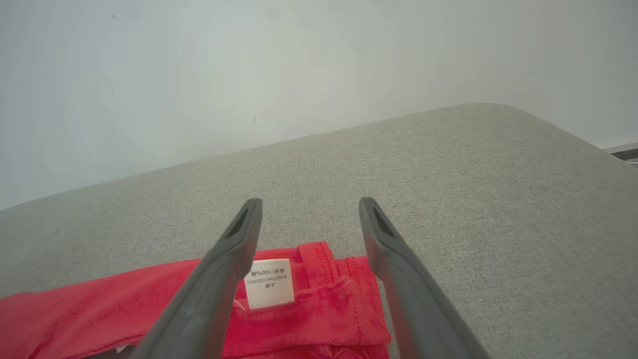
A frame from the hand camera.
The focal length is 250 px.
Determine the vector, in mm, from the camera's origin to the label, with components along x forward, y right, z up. [135, -26, -55]
